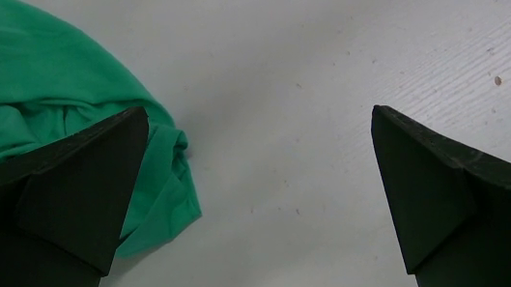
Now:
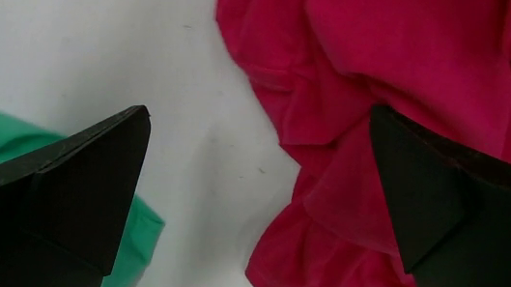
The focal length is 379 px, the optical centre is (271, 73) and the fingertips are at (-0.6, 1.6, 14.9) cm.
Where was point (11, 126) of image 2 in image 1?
[140, 90]
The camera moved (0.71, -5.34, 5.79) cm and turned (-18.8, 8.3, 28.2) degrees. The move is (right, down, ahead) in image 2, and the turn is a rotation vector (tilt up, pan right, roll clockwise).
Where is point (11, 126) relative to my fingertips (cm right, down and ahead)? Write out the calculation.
Same point in image 1: (140, 90)
Lens distortion: small
Corrected for the turn = (140, 90) rotated by (18.8, -8.3, -28.2) degrees = (69, 45)
Shift in y = 45 - 126 = -81 px
Pixels from centre = 45 - 73 = -28 px
Depth = (focal length × move down - pixels from centre × move ahead) / shift = (379 × (-5.34) - (-28) × 5.79) / (-81) = (-2023.86 - (-162.12)) / (-81) = -1861.74 / (-81) = 23.0 cm
Right of the camera ≈ -16.0 cm
Down from the camera ≈ 3.3 cm
Offset = (right, down, depth) - fingertips = (-16.0, 3.3, 23.0) - (-0.6, 1.6, 14.9) = (-15.4, 1.7, 8.1) cm
Between the fingers? no
